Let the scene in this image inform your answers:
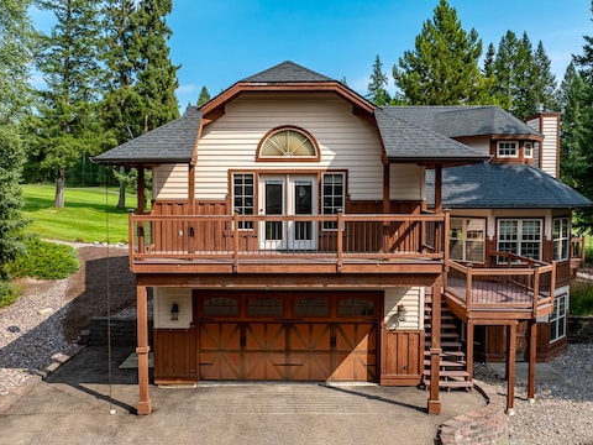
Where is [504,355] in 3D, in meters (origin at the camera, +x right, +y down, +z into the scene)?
(6.87, 4.40, 14.42)

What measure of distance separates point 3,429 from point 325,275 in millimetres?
7444

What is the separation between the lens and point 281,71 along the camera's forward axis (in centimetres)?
1132

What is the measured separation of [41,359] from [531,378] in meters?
14.2

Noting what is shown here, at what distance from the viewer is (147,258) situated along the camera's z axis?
9.18 meters

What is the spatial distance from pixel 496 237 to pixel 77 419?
13.6 meters

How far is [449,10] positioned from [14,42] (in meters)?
29.8

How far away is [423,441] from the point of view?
8.57 metres

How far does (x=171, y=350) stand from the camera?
35.9 ft

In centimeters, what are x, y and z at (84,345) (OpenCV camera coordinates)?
(-697, 404, 1364)

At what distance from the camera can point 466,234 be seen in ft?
50.3

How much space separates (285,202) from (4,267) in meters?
12.8

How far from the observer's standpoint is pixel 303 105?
11.1 m

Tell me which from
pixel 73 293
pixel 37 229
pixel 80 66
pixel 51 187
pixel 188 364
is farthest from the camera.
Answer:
pixel 51 187

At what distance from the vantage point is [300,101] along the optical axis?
11.1m

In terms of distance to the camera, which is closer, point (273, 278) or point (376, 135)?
point (273, 278)

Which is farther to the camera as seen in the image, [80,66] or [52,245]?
[80,66]

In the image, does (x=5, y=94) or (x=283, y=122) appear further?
(x=5, y=94)

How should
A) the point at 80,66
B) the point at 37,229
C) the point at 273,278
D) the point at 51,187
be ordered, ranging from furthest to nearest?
the point at 51,187 → the point at 80,66 → the point at 37,229 → the point at 273,278

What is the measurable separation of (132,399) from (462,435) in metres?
7.47

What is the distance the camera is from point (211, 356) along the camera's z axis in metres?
11.2

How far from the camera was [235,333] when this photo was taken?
440 inches

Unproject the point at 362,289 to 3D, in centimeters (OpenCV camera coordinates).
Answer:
(170, 175, 1113)
